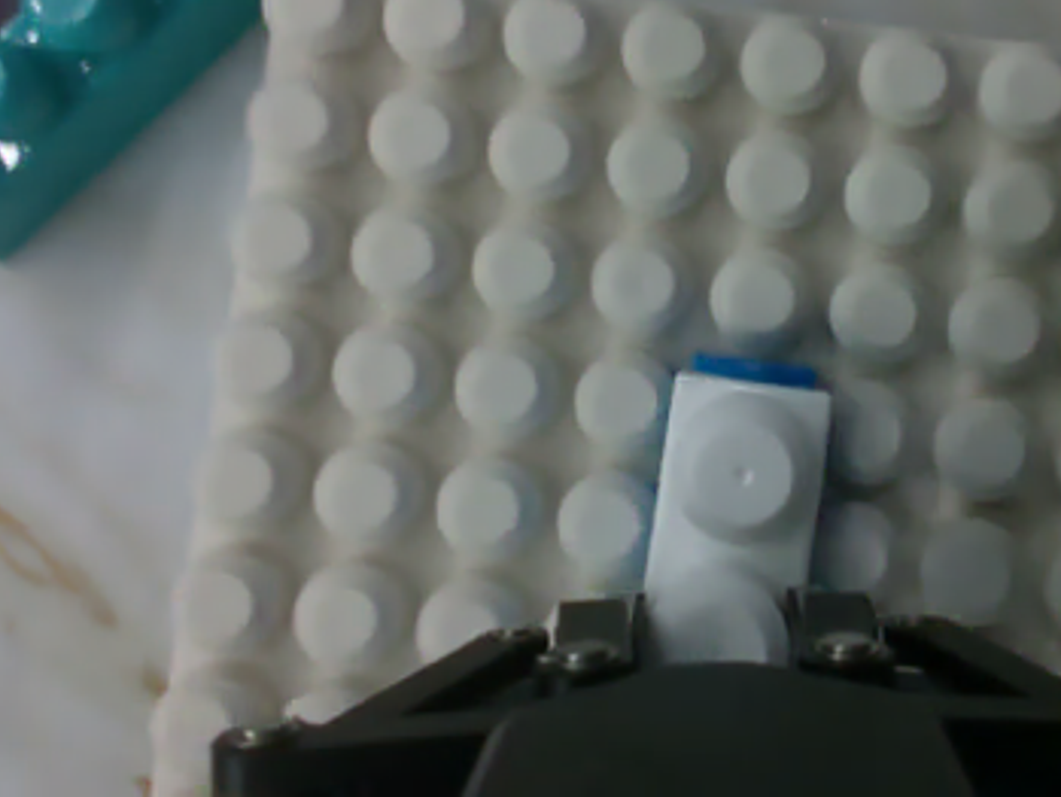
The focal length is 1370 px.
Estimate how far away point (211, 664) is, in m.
0.36
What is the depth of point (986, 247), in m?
0.36
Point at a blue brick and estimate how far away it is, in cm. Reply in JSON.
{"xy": [50, 86], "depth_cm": 35.6}
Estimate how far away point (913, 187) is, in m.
0.36
